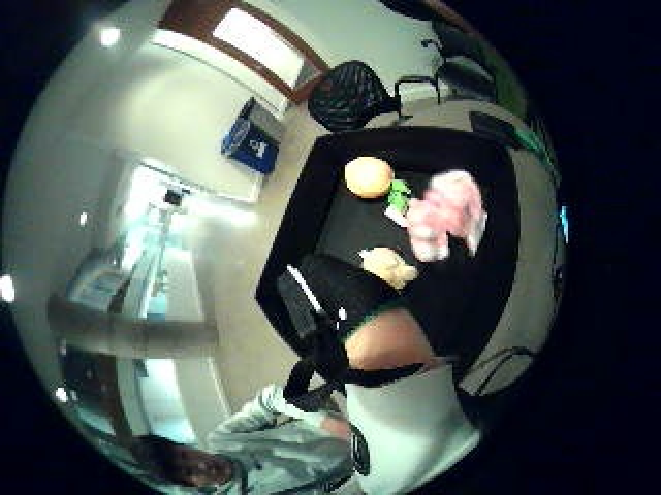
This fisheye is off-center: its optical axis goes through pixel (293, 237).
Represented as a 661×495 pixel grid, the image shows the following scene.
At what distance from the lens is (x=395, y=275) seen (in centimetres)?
23.0

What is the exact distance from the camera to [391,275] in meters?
0.232

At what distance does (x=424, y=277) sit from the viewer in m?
0.220

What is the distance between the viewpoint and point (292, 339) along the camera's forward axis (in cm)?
25.6

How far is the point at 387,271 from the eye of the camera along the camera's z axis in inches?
9.29

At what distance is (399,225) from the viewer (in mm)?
272

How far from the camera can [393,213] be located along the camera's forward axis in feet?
0.887
